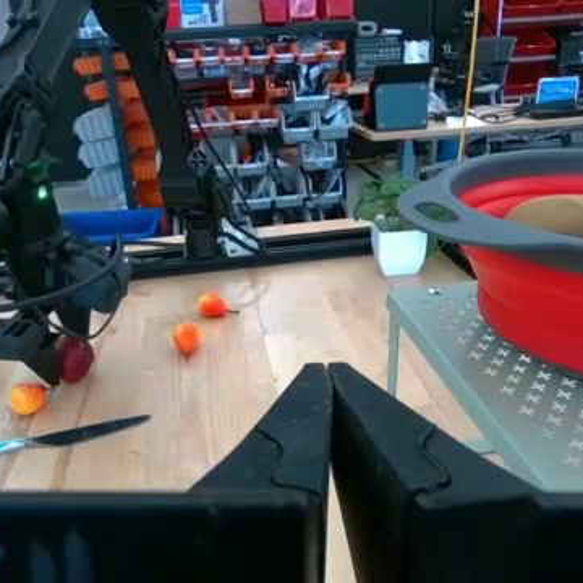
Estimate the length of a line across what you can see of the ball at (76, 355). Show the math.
Actual size: about 4.3 cm
Edges: (74, 339), (80, 379)
Size in the image = sqrt((80 - 74)^2 + (379 - 339)^2) = 40 px
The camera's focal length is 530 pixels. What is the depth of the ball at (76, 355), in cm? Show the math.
Distance from the camera = focal length * actual size / size in the image = 530 * 4.3 / 40 = 57.0 cm
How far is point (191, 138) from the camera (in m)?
0.697
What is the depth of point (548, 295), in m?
0.228
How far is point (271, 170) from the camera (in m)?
2.506
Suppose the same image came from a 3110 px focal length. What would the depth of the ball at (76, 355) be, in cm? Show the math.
Distance from the camera = focal length * actual size / size in the image = 3110 * 4.3 / 40 = 334.3 cm
